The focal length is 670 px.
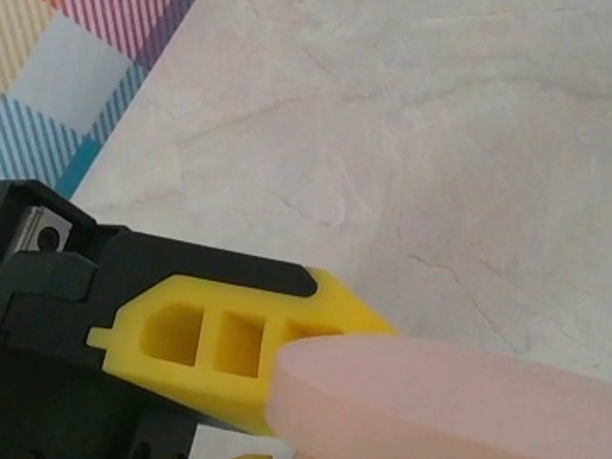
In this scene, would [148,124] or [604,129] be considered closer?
[604,129]

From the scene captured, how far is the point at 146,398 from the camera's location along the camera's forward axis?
15.0 centimetres

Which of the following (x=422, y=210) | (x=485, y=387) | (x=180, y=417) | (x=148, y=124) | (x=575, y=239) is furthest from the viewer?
(x=148, y=124)

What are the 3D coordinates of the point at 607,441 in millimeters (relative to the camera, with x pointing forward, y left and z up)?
(67, -31, -22)

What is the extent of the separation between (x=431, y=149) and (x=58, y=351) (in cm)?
31.8

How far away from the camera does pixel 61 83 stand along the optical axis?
24.38 inches

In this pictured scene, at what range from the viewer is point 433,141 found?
15.84 inches

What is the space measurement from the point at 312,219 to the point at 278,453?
0.484 feet

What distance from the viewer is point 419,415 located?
6.7 cm

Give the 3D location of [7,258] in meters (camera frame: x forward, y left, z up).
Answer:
(0.136, 0.060, -0.006)

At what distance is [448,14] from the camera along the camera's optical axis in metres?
0.428

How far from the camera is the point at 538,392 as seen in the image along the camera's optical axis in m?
0.080

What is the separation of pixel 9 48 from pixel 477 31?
40.0 centimetres

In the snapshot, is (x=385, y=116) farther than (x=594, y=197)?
Yes

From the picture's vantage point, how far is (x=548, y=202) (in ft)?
1.141

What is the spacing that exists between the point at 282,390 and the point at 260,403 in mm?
31

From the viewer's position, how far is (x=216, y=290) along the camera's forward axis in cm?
11.5

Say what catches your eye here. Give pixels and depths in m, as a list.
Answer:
- lid (529, 456): 0.060 m
